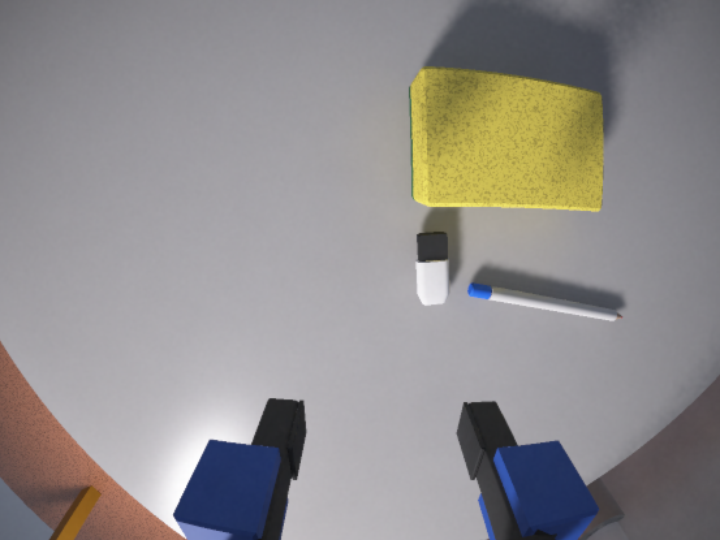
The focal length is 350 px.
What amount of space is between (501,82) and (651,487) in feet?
1.792

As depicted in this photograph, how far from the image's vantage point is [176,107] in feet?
0.606

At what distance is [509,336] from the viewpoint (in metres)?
0.229

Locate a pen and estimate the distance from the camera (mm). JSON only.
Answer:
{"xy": [540, 302], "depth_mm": 213}

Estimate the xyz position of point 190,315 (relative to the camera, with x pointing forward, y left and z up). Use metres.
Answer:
(0.222, 0.118, -0.031)

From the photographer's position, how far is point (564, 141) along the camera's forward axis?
0.156 meters

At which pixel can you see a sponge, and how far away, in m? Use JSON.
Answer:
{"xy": [504, 141], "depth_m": 0.157}

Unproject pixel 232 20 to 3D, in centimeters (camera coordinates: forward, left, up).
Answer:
(17.0, 8.1, 15.8)

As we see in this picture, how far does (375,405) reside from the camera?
24.3 cm

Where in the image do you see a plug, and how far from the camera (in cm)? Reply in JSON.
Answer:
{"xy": [432, 267], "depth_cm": 20.4}

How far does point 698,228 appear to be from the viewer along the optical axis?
0.680 feet

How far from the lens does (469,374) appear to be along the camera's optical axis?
0.778 feet

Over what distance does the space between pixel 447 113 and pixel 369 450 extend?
0.810 feet

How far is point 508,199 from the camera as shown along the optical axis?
0.543 feet

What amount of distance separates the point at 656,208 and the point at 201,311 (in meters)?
0.354

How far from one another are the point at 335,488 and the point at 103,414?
23.2 cm

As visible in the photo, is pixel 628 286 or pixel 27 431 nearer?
pixel 628 286

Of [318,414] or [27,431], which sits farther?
[27,431]

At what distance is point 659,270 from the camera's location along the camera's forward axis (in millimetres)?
218

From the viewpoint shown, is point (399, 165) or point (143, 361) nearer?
point (399, 165)
